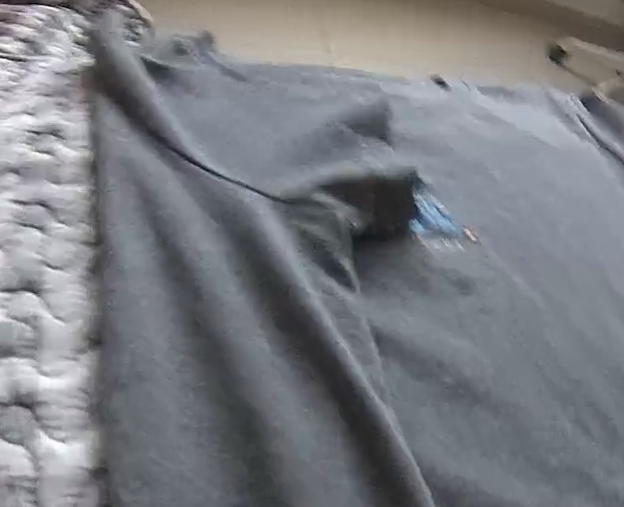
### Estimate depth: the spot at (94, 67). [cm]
32.8 cm

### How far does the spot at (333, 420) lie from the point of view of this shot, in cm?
18.9 cm

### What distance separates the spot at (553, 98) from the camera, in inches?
17.8 in

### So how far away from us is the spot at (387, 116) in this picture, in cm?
34.2 cm

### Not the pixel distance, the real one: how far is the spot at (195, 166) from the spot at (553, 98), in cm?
31.6 cm

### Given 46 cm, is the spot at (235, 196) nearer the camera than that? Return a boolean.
True

